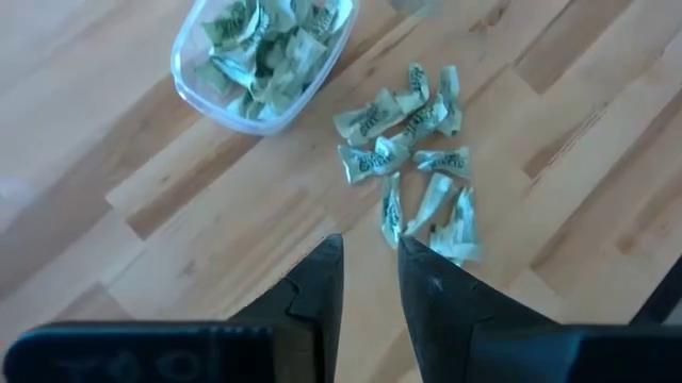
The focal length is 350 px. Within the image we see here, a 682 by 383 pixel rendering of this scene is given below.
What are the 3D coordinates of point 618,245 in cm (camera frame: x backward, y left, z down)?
(-29.6, -23.9, 4.3)

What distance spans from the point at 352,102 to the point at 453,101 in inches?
3.29

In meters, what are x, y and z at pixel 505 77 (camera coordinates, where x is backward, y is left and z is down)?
(-0.306, -0.145, -0.106)

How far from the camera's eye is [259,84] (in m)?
0.251

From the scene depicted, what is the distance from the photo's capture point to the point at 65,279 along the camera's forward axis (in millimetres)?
242

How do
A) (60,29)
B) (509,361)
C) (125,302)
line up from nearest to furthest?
(509,361) < (125,302) < (60,29)

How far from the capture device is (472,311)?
0.207ft

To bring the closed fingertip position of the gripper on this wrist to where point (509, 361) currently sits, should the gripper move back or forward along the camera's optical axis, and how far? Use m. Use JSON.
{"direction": "back", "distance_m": 0.060}

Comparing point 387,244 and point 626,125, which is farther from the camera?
point 626,125

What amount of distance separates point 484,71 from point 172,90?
0.862 feet

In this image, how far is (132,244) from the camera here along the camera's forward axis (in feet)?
0.822

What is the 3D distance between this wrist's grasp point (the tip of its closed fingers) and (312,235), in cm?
16.1

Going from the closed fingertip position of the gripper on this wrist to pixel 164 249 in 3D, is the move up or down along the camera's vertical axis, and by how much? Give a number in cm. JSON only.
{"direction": "down", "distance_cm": 2.1}

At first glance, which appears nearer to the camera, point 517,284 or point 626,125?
point 517,284

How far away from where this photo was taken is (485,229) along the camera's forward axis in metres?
0.283

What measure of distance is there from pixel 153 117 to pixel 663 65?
18.21 inches

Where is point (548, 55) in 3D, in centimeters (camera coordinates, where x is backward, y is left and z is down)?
(-31.4, -18.8, -12.8)

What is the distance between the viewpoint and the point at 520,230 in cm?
28.7

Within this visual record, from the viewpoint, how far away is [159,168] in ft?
0.852

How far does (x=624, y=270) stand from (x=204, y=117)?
1.225 ft

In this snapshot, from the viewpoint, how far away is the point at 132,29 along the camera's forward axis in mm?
272

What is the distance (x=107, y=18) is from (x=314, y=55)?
172 millimetres

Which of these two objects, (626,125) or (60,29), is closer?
(60,29)

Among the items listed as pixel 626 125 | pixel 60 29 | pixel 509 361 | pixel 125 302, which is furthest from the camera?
pixel 626 125

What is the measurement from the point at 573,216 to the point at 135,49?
387 mm

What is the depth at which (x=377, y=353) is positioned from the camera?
0.853 ft

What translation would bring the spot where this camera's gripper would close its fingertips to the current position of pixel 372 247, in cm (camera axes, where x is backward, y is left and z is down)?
(-16.1, -1.3, 2.2)
